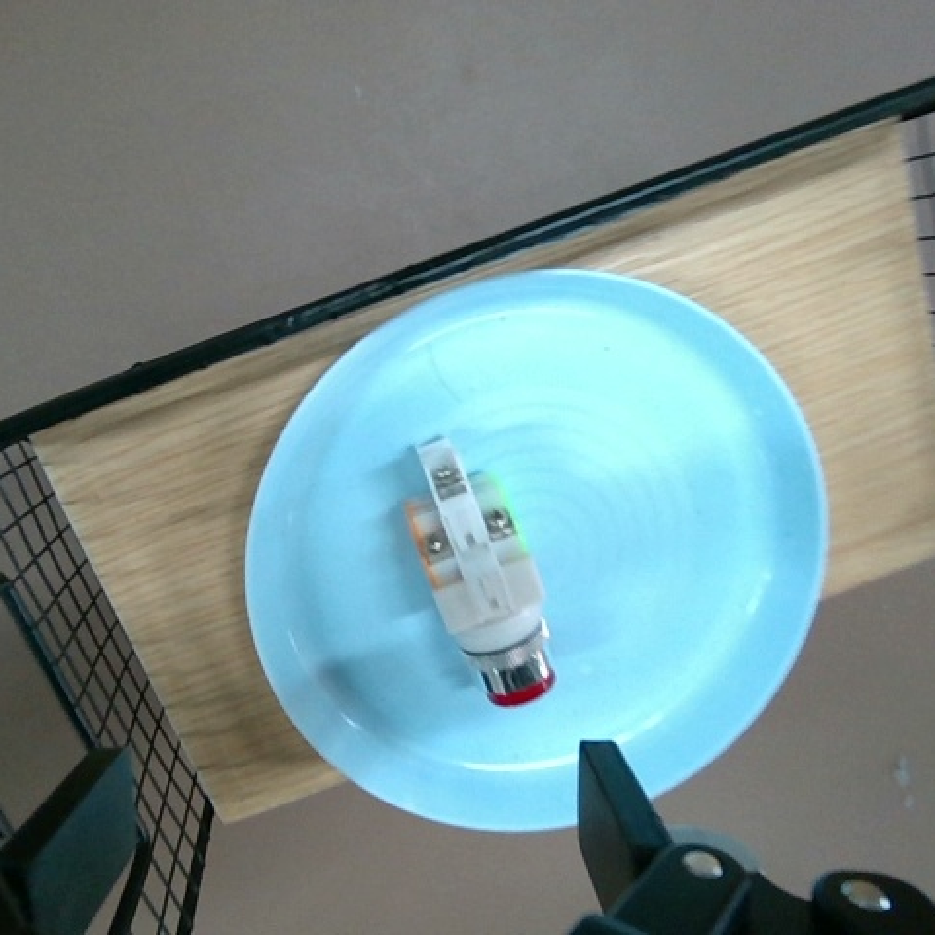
The gripper is lined up with the round light-blue plate at 694,487 once it moves 107 mm to the right and 50 mm up.
In its own frame, the gripper should go toward the small white red-capped button at 476,577 by 30 mm to the right and 29 mm up.
The range from the camera to the round light-blue plate at 694,487 is 254 mm.
To be level with the small white red-capped button at 476,577, the gripper must still advance 53 mm.
